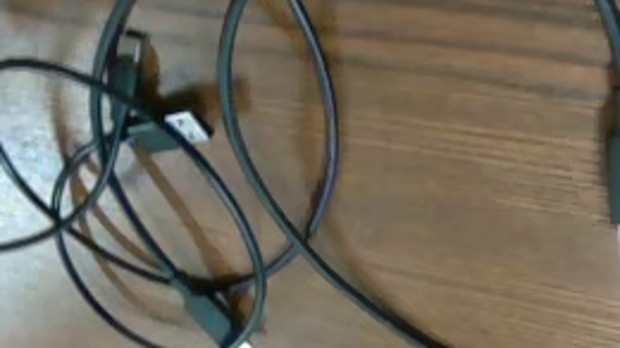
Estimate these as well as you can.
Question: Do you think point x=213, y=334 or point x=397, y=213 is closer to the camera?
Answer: Point x=397, y=213

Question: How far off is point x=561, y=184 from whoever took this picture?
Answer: 219 mm

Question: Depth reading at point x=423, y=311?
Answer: 257 mm

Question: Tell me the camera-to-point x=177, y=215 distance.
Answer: 276 mm

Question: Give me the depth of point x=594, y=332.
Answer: 237 mm

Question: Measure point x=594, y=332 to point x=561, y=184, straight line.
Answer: 51 mm

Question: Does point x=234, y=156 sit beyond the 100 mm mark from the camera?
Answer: Yep

